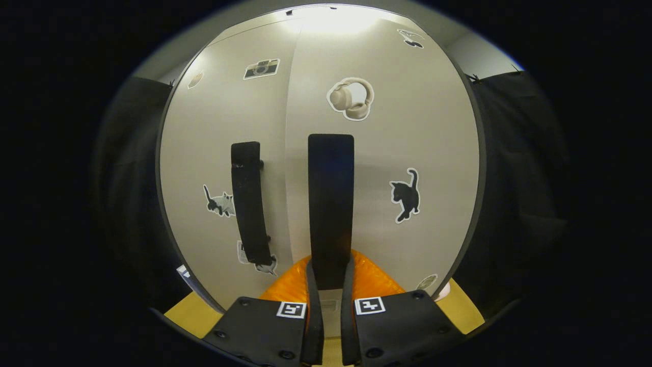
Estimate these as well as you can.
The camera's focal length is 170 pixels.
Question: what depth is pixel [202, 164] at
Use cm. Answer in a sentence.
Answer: Seen from the camera, pixel [202, 164] lies at a depth of 16.6 centimeters.

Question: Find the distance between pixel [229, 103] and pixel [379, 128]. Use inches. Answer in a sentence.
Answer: Taking depth into account, pixel [229, 103] and pixel [379, 128] are 7.3 inches apart.

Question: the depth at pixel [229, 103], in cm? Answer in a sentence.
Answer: The estimated depth of pixel [229, 103] from the camera is 15.4 centimeters.

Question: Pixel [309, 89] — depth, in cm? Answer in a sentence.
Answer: From the lens, pixel [309, 89] is about 14.2 centimeters away.

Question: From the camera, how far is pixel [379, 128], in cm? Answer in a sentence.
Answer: The distance between the lens and pixel [379, 128] is 15.1 centimeters.

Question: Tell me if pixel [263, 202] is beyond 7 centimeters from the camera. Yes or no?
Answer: yes

